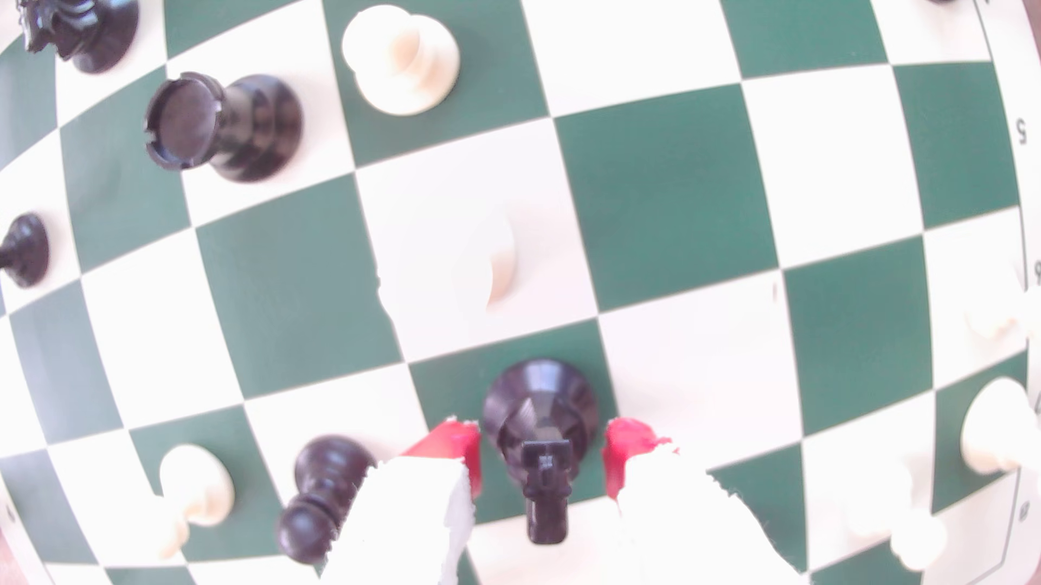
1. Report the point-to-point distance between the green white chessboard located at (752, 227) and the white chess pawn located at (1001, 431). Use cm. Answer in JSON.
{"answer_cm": 8.3}
